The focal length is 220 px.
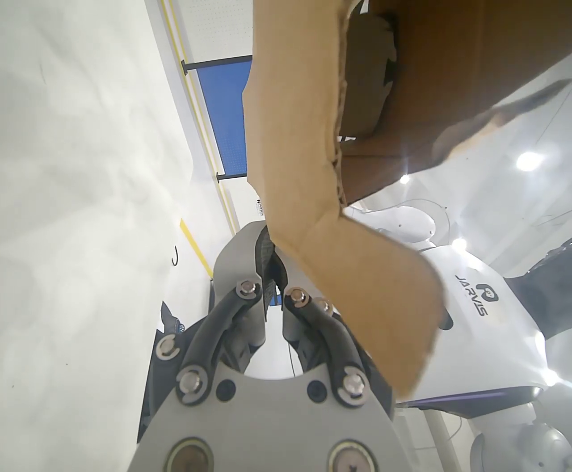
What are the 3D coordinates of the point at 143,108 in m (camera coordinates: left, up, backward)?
(0.213, 0.215, -0.336)

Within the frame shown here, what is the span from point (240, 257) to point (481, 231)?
16.549 ft

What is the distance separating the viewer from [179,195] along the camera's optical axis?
1.542ft

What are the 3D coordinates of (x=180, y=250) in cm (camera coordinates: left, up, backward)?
(77.0, -9.2, -177.0)

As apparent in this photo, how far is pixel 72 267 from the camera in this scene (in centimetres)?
18.5

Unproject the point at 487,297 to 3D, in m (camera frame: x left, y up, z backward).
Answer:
(-0.332, -0.089, -0.311)

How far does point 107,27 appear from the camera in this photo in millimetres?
248

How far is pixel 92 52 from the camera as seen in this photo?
221 mm

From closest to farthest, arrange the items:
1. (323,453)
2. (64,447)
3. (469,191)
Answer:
(323,453)
(64,447)
(469,191)

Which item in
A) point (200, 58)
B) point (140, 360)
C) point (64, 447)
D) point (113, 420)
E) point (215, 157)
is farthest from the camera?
point (215, 157)

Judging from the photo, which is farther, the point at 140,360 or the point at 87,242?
the point at 140,360

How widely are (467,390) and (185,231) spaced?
1.990 metres

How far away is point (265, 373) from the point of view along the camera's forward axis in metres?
0.391

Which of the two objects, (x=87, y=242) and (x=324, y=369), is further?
(x=87, y=242)

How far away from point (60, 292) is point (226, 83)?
295.4 cm

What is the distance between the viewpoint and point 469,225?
374.6cm

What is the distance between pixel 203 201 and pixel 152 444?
2693mm

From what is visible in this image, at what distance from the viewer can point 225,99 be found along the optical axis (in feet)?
8.379

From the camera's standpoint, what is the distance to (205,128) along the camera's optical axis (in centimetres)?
280.1

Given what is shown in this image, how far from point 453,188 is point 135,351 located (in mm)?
5254

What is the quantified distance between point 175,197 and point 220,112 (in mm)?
2732

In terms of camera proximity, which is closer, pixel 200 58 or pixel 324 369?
pixel 324 369

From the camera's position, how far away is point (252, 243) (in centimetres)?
11.1
